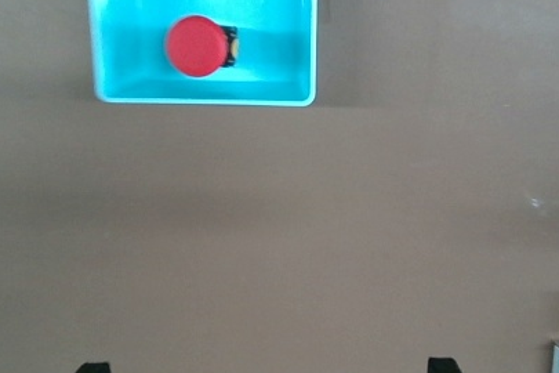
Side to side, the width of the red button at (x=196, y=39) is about 38 mm.
